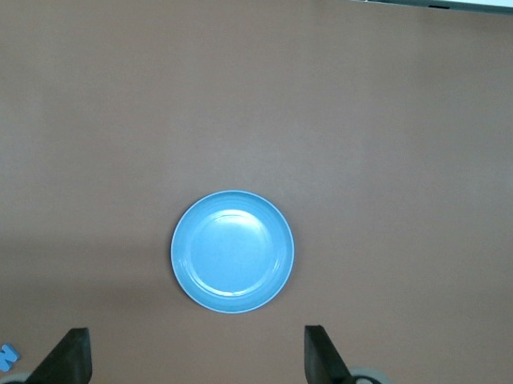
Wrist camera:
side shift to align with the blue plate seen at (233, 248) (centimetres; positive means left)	-3.3
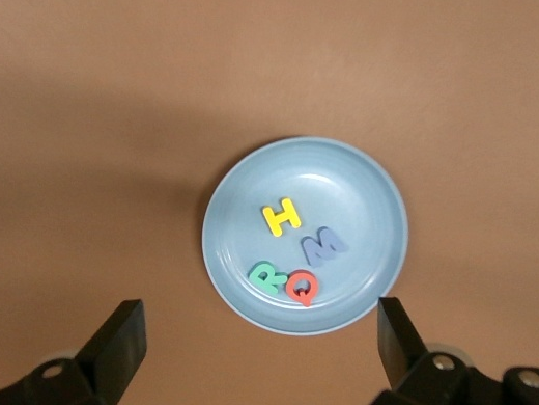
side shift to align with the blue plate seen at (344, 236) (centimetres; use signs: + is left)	-6.9
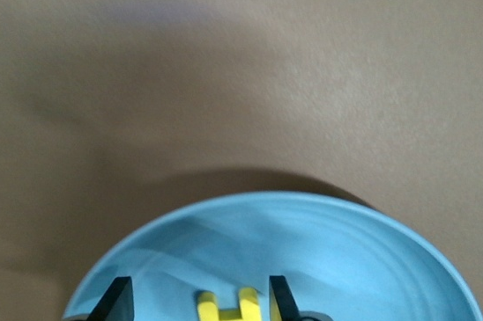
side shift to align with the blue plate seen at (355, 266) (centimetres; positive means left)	-7.1
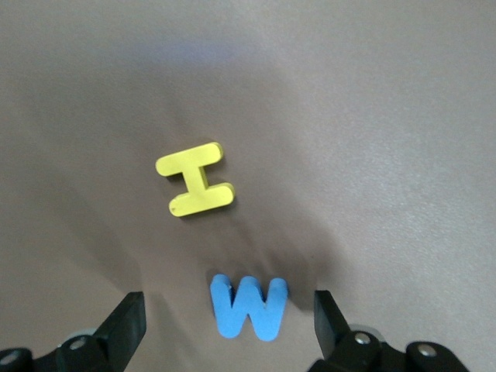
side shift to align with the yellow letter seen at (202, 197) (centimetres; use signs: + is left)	1.2
